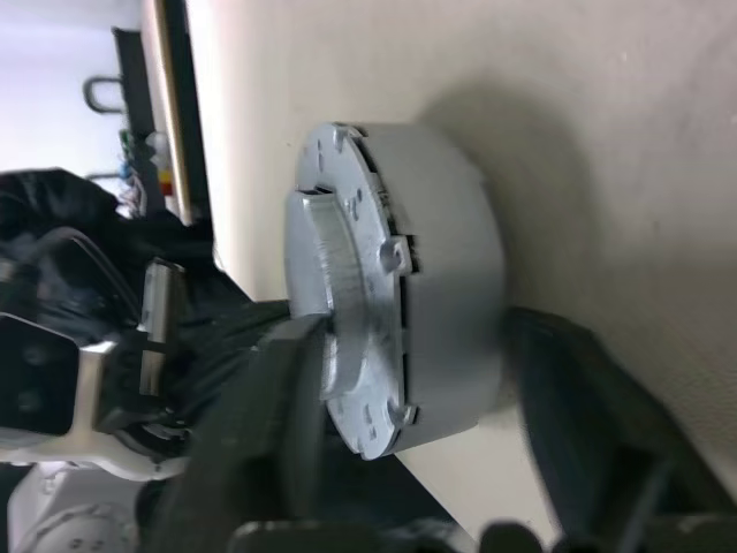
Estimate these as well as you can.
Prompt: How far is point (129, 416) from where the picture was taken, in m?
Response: 0.174 m from the camera.

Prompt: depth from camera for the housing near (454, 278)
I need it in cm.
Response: 9.5 cm, roughly.

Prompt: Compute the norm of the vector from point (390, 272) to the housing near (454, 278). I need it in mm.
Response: Around 14 mm, point to point.

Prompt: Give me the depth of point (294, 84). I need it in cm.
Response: Its depth is about 24.8 cm.

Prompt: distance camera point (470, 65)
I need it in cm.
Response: It's roughly 12.4 cm from the lens.

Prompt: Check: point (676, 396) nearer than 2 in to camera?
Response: No

